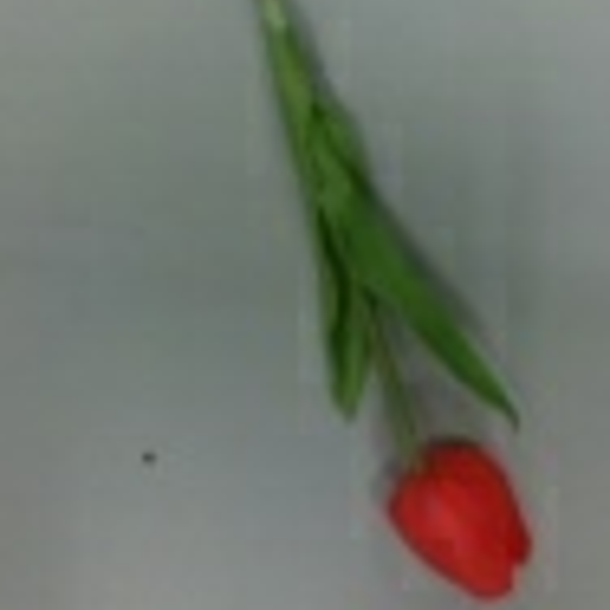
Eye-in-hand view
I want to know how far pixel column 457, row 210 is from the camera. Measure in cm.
Around 27.7 cm
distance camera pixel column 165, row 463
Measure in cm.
Around 30.2 cm
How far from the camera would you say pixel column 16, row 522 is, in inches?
Around 12.3 in
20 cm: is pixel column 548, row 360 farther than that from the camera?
Yes
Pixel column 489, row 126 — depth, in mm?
Around 271 mm
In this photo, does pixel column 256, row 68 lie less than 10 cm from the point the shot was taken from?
No
